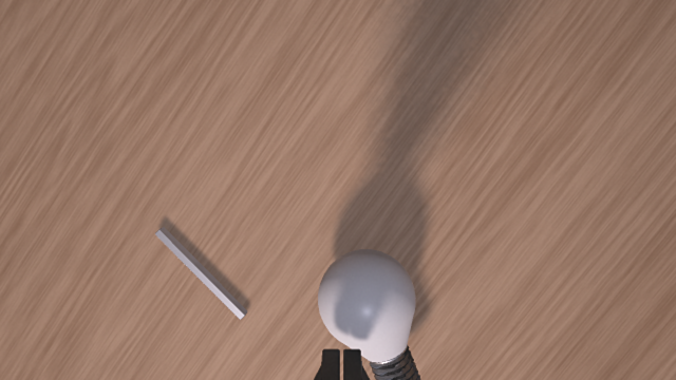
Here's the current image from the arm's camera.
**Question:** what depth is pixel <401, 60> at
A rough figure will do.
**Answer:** 0.16 m.

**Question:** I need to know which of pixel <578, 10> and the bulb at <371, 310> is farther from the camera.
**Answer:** Pixel <578, 10>.

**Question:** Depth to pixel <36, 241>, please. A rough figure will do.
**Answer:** 0.18 m.

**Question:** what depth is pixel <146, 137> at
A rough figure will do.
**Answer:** 0.17 m.

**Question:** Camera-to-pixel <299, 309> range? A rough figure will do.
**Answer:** 0.18 m.

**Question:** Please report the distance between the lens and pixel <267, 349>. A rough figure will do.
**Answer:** 0.18 m.

